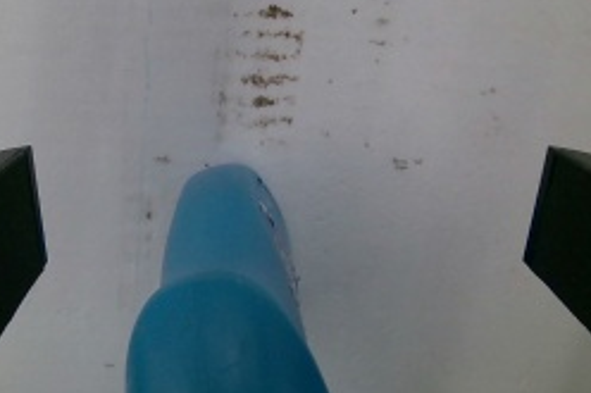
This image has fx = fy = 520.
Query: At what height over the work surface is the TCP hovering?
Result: I'd estimate 156 mm.
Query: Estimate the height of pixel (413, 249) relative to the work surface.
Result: Its height is 0 mm.
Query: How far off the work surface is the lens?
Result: It's 265 mm up.
